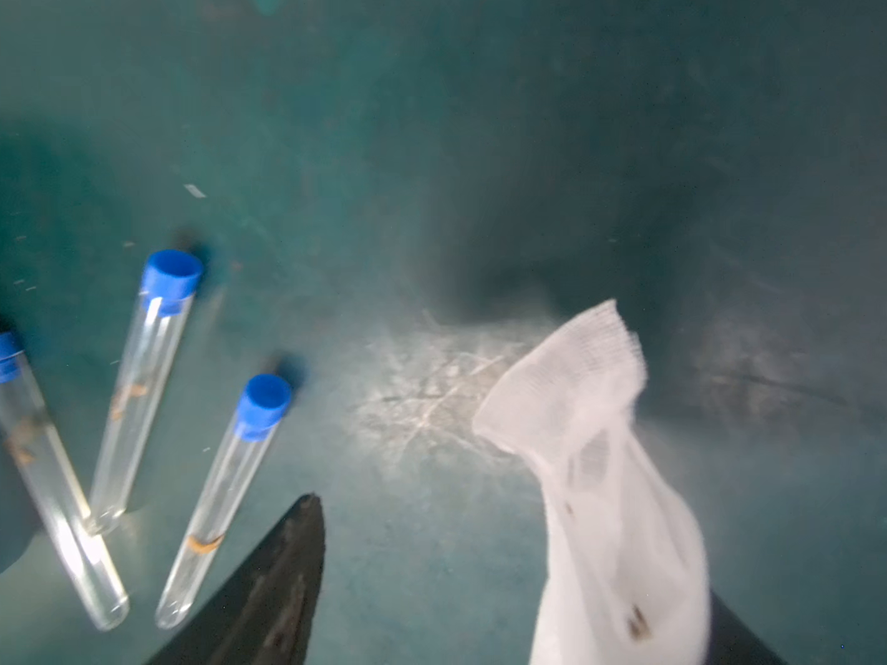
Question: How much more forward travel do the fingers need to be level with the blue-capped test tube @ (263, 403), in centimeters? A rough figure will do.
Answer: 5

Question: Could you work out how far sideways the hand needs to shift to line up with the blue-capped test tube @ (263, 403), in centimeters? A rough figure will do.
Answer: left 7

